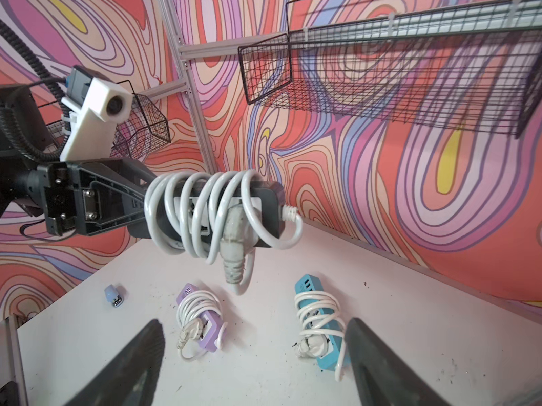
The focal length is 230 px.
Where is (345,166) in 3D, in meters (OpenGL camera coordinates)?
(0.188, 0.087, -0.602)

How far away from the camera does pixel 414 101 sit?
1.458 feet

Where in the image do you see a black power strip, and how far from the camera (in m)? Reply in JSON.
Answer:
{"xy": [268, 196], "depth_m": 0.184}

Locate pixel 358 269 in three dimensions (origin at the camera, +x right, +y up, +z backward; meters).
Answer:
(0.212, -0.152, -0.577)

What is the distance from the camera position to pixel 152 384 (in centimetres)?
8.2

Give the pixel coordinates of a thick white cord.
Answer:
(203,207)

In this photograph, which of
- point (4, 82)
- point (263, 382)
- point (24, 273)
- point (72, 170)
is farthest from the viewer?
point (24, 273)

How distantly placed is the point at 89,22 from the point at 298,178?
0.663m

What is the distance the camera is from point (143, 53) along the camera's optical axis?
2.097 ft

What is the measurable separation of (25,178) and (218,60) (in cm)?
58.6

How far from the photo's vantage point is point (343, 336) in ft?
1.297

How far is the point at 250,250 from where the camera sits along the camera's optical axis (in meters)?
0.179

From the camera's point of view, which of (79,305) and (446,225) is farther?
(79,305)

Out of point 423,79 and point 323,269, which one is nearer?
point 423,79

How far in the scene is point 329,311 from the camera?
0.442m

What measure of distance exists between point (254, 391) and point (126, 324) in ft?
1.097

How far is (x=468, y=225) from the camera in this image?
0.495m

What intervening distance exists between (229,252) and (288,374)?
14.34 inches

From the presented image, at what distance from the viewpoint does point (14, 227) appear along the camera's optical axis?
0.517 meters
